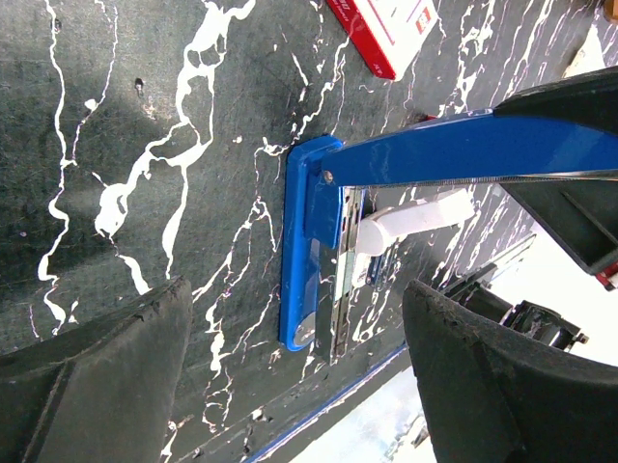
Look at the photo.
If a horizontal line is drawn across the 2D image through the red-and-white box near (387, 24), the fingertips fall below it.
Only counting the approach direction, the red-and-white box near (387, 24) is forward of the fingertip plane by 4.2 in.
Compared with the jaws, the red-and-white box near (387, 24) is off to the right.
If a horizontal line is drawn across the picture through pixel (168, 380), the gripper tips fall above it.
